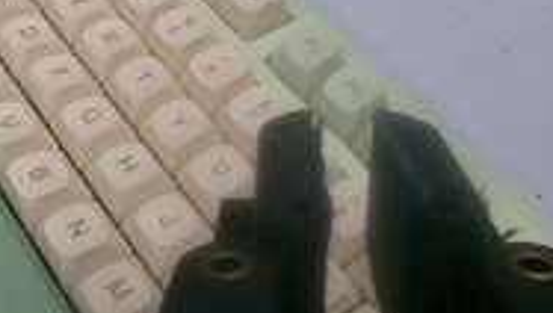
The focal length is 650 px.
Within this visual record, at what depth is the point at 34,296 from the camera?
0.143 metres

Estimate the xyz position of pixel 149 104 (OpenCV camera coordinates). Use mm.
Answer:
(-35, -14, 179)

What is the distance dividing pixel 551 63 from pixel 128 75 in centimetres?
17.6

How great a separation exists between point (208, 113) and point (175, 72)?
0.018 metres

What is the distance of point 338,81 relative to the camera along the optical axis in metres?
0.184

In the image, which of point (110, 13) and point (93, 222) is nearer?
point (93, 222)

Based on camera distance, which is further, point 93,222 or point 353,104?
point 353,104

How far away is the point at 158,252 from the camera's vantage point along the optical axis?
0.153 metres

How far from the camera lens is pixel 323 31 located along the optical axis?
0.637ft

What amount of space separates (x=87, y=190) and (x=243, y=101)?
0.157 ft

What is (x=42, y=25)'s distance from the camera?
0.628 feet

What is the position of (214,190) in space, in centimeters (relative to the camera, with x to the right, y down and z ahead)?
(-1.6, 0.9, 16.4)

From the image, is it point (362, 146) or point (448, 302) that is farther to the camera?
point (362, 146)

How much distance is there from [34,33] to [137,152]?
0.175 feet

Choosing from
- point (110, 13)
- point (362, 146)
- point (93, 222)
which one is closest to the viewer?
point (93, 222)

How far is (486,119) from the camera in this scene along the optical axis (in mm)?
238

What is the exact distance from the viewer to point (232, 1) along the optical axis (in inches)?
7.94

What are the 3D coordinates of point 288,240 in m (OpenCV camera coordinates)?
(0.002, 0.011, 0.081)

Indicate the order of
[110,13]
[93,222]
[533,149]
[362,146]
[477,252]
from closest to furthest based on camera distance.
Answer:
[477,252] < [93,222] < [362,146] < [110,13] < [533,149]

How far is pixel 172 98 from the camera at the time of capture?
0.596 feet

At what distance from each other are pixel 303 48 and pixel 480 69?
0.322 ft

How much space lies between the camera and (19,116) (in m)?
0.170

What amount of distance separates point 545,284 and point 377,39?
0.644ft
